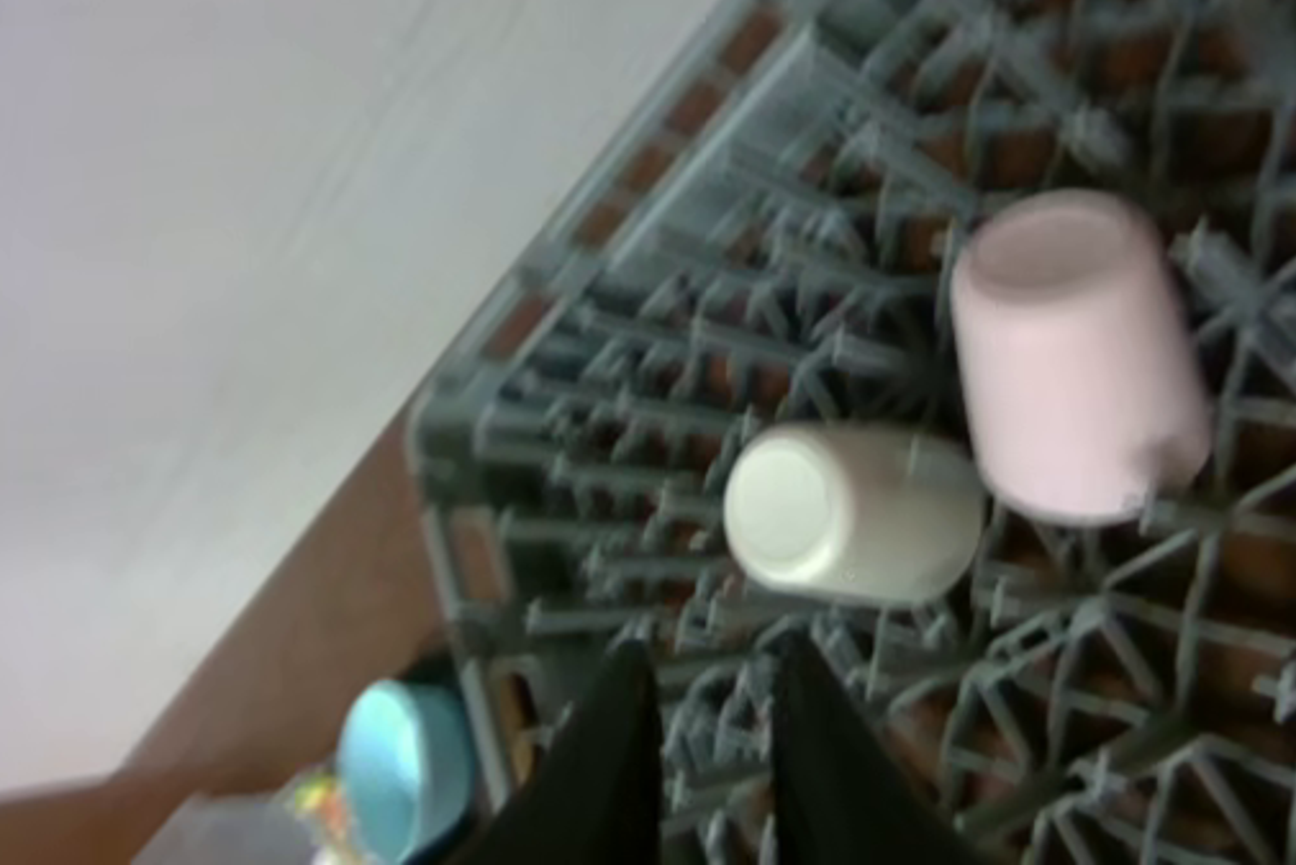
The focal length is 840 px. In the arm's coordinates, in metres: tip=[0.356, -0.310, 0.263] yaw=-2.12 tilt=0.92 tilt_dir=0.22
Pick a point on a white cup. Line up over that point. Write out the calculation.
White cup: at (855, 496)
Where the gripper would land: (1223, 604)
Gap right in the picture: about -0.087 m
Gap up in the picture: about 0.036 m
Picture right, in the arm's axes = (cos(yaw), sin(yaw)) = (cos(-2.12), sin(-2.12)) = (-0.522, -0.853)
Picture up, in the arm's axes = (-sin(yaw), cos(yaw)) = (0.853, -0.522)
Move = gap right * picture right + gap up * picture up = -0.087 * (-0.522, -0.853) + 0.036 * (0.853, -0.522) = (0.076, 0.055) m
Goal = tip + move = (0.356, -0.310) + (0.076, 0.055) = (0.432, -0.255) m
Length of the move = sqrt(0.076^2 + 0.055^2) = 0.094 m
Lined up before moving (within 0.02 m)? 0.094 >= 0.02, so no
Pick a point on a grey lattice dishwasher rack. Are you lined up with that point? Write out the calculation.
Grey lattice dishwasher rack: at (1204, 686)
Where the gripper would land: (1223, 604)
Gap right in the picture: about -0.007 m
Gap up in the picture: about -0.028 m
Picture right, in the arm's axes = (cos(yaw), sin(yaw)) = (cos(-2.12), sin(-2.12)) = (-0.522, -0.853)
Picture up, in the arm's axes = (-sin(yaw), cos(yaw)) = (0.853, -0.522)
Move = gap right * picture right + gap up * picture up = -0.007 * (-0.522, -0.853) + (-0.028) * (0.853, -0.522) = (-0.020, 0.021) m
Goal = tip + move = (0.356, -0.310) + (-0.020, 0.021) = (0.336, -0.289) m
Length of the move = sqrt((-0.020)^2 + 0.021^2) = 0.029 m
Lined up (within 0.02 m)? 0.029 >= 0.02, so no
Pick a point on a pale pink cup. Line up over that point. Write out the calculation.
Pale pink cup: at (1084, 393)
Where the gripper would land: (1223, 604)
Gap right in the picture: about -0.010 m
Gap up in the picture: about 0.063 m
Picture right, in the arm's axes = (cos(yaw), sin(yaw)) = (cos(-2.12), sin(-2.12)) = (-0.522, -0.853)
Picture up, in the arm's axes = (-sin(yaw), cos(yaw)) = (0.853, -0.522)
Move = gap right * picture right + gap up * picture up = -0.010 * (-0.522, -0.853) + 0.063 * (0.853, -0.522) = (0.059, -0.024) m
Goal = tip + move = (0.356, -0.310) + (0.059, -0.024) = (0.415, -0.334) m
Length of the move = sqrt(0.059^2 + (-0.024)^2) = 0.064 m
Lined up before moving (within 0.02 m)? 0.064 >= 0.02, so no
